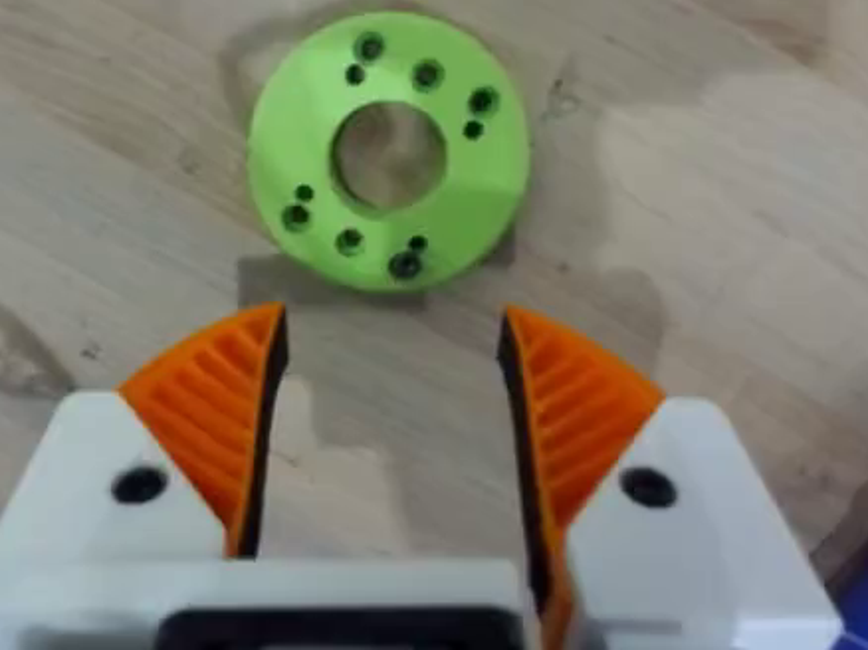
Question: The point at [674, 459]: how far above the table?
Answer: 15.8 centimeters

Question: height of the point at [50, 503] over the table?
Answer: 16.9 centimeters

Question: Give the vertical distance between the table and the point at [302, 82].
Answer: 1.9 centimeters

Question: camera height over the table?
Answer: 24.4 centimeters

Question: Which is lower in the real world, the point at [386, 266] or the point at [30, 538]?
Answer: the point at [386, 266]

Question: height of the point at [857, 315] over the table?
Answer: 0.0 centimeters

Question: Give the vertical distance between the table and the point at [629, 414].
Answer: 14.5 centimeters

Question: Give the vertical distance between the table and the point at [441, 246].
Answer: 1.9 centimeters

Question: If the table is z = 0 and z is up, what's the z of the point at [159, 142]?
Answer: 0.0 centimeters

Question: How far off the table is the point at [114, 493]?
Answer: 16.6 centimeters

